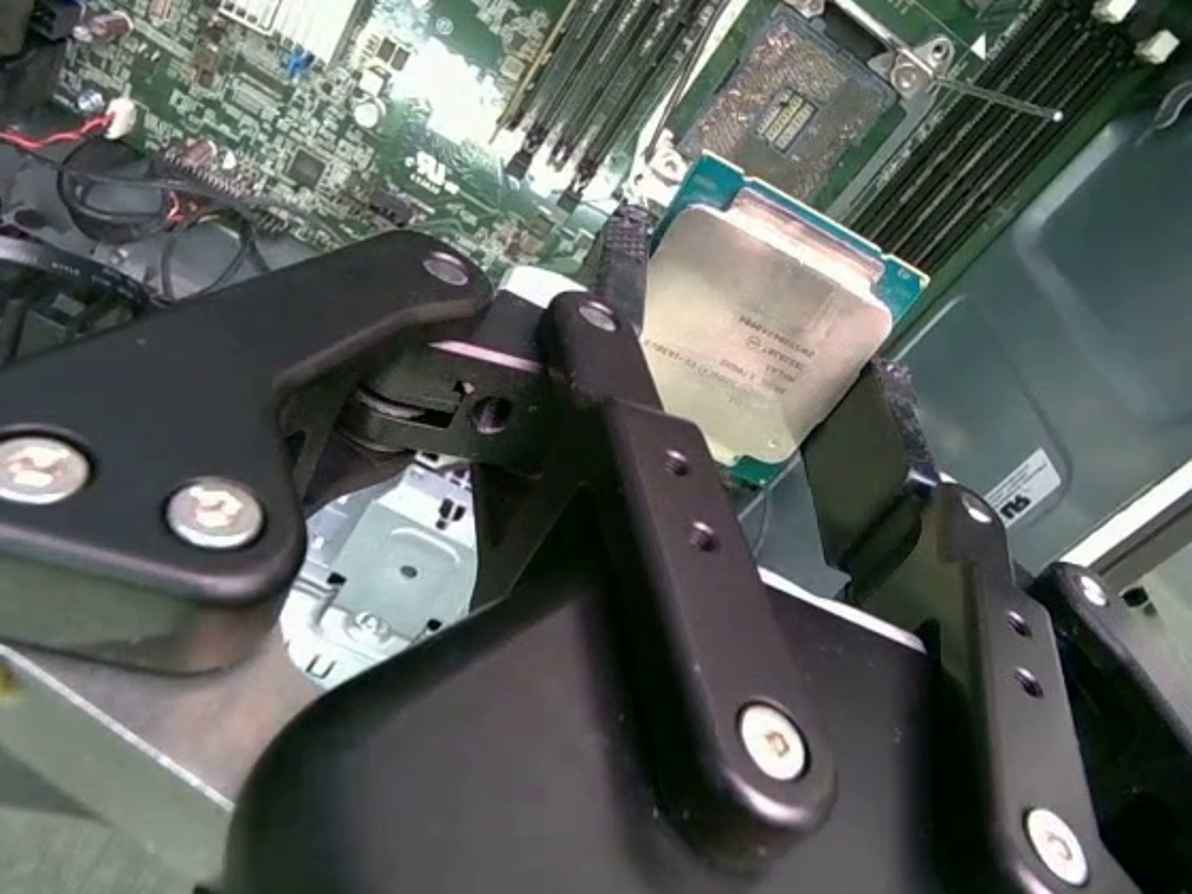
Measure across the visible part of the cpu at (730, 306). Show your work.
Physical size ≈ 4.3 cm
Edge pixels: (650, 251), (848, 387)
Apparent size = √((848 − 650)² + (387 − 251)²) = 240 px
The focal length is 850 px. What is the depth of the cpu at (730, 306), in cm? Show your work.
Distance = focal length × physical size ÷ apparent size = 850 × 4.3 ÷ 240 = 15.2 cm
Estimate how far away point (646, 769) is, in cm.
6.3
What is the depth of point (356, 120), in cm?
29.5
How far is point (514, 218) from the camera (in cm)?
31.4
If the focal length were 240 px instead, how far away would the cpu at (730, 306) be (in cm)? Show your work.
Distance = focal length × physical size ÷ apparent size = 240 × 4.3 ÷ 240 = 4.3 cm
